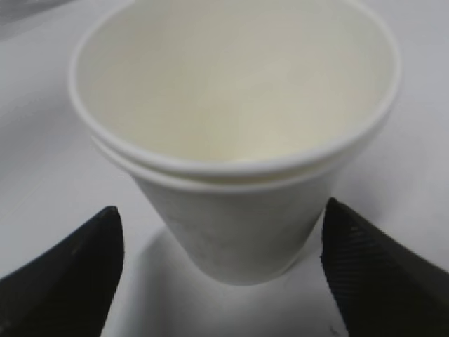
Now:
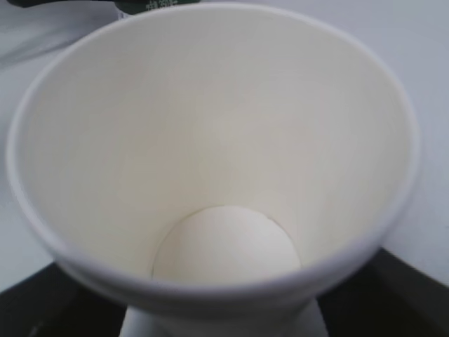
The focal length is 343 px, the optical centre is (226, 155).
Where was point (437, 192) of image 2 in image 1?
[439, 135]
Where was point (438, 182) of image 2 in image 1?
[440, 126]
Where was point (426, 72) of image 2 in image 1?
[425, 31]
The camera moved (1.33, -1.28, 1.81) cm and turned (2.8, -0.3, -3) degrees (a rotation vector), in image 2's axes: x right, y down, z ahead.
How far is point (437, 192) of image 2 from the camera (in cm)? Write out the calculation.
In image 1: (439, 135)
Lens distortion: small
Corrected for the turn = (439, 135) rotated by (-2.8, 0.3, 3) degrees = (442, 163)
Parallax in y = 163 - 192 = -29 px
Pixels from centre = 163 - 155 = 8 px
Depth = (focal length * move down - pixels from centre * move ahead) / parallax = (343 * (-1.28) - 8 * 1.81) / (-29) = (-439.04 - 14.48) / (-29) = -453.52 / (-29) = 15.6 cm
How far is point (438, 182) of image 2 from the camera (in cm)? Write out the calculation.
In image 1: (440, 126)
Lens distortion: small
Corrected for the turn = (440, 126) rotated by (-2.8, 0.3, 3) degrees = (443, 154)
Parallax in y = 154 - 182 = -28 px
Pixels from centre = 154 - 155 = -1 px
Depth = (focal length * move down - pixels from centre * move ahead) / parallax = (343 * (-1.28) - (-1) * 1.81) / (-28) = (-439.04 - (-1.81)) / (-28) = -437.23 / (-28) = 15.6 cm
